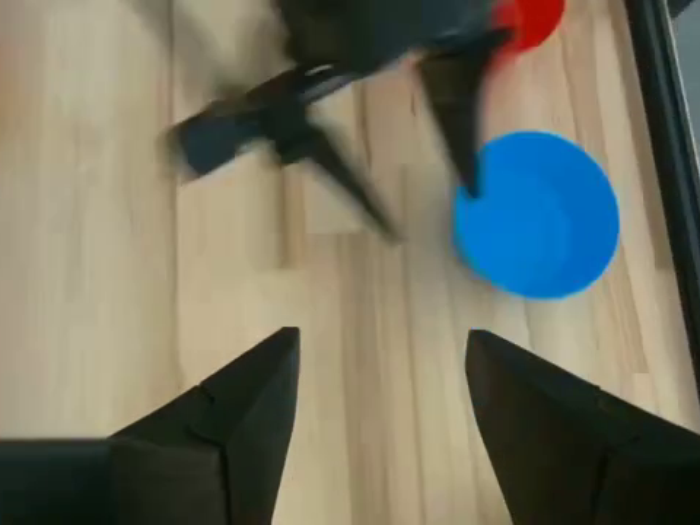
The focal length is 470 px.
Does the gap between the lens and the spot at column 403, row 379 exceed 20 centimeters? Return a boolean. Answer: True
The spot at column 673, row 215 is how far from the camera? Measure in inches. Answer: Close to 14.8 inches.
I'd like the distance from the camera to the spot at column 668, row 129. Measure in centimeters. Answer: 37.8 centimeters from the camera.
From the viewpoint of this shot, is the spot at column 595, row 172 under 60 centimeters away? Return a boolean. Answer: True
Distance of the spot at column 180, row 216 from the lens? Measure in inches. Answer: The spot at column 180, row 216 sits about 13.2 inches away.
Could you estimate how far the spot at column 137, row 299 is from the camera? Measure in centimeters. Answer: 32.4 centimeters, roughly.
